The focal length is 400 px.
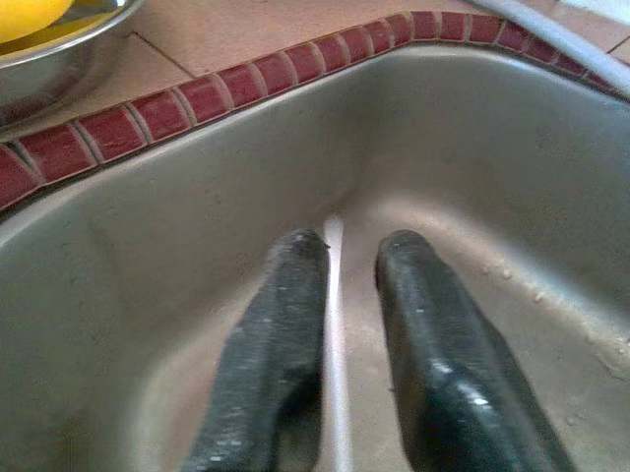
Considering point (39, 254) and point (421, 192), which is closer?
point (39, 254)

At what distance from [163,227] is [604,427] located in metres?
0.30

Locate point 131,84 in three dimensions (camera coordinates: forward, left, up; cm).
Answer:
(16.2, 7.7, 6.0)

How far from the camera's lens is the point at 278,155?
222mm

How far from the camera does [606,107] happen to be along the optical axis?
0.21 meters

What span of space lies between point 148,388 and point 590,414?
0.28 meters

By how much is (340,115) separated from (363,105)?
0.02 metres

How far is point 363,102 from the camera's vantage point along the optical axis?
0.25 meters

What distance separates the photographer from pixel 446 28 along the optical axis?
0.25 meters

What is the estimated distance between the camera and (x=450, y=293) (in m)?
0.07

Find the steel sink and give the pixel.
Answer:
[473, 147]

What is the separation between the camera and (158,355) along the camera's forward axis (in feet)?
0.77

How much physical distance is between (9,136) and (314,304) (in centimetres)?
13.0

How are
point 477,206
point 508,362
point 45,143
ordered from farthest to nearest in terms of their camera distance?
point 477,206 > point 45,143 > point 508,362

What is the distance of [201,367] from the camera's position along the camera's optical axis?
247 mm

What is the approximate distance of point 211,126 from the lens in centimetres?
17.7

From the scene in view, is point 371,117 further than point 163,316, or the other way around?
point 371,117

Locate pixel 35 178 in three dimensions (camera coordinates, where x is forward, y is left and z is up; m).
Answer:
(0.133, 0.096, 0.017)
